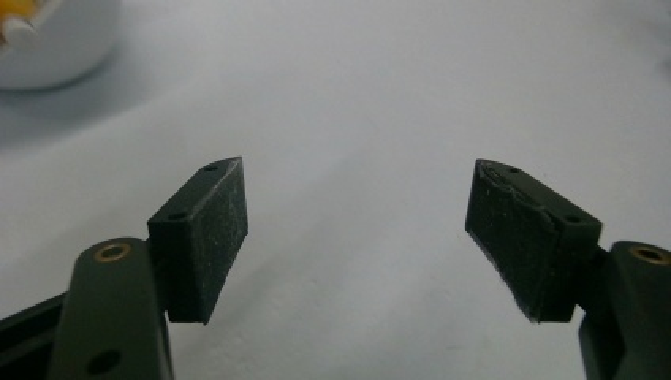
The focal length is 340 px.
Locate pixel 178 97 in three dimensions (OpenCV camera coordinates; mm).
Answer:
(-80, -47, 176)

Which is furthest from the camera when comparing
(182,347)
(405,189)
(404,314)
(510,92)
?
(510,92)

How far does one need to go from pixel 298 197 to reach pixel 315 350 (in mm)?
67

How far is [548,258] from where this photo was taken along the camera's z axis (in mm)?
74

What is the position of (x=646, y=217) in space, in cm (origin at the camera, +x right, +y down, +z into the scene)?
(18.3, 1.7, 19.9)

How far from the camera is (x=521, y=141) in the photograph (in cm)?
20.6

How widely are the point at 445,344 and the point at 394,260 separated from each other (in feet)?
0.133

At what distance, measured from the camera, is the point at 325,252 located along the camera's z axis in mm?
153

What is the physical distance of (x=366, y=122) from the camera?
19.1cm

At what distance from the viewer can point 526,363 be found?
14.8cm

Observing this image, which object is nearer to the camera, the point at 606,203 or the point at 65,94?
the point at 65,94

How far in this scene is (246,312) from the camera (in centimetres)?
13.6

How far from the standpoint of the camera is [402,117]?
7.75 inches

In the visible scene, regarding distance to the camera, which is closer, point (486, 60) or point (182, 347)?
point (182, 347)

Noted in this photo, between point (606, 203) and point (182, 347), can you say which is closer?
point (182, 347)

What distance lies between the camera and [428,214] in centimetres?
17.2

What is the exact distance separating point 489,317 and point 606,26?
278mm

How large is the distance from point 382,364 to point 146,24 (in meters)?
0.215

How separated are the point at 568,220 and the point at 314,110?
0.140m

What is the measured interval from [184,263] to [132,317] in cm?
1.9

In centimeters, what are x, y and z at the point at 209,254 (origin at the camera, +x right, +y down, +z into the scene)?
(-3.0, 1.5, 8.2)

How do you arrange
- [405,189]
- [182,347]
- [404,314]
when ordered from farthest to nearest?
[405,189], [404,314], [182,347]

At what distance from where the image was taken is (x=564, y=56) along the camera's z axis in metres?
0.250
